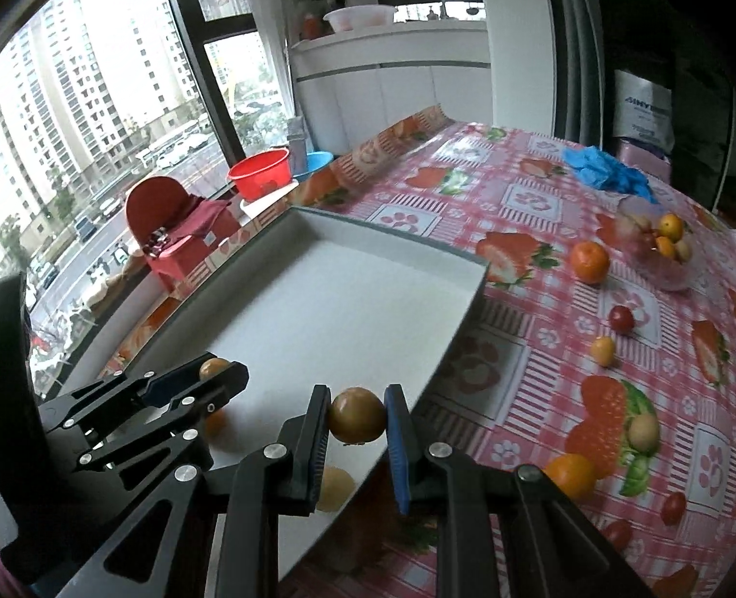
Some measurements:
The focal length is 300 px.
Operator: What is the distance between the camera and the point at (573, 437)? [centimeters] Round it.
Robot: 14 cm
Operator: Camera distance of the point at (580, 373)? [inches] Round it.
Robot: 7 in
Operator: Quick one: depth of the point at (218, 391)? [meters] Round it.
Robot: 0.14 m
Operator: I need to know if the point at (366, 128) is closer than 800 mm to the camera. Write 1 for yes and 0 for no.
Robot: 0
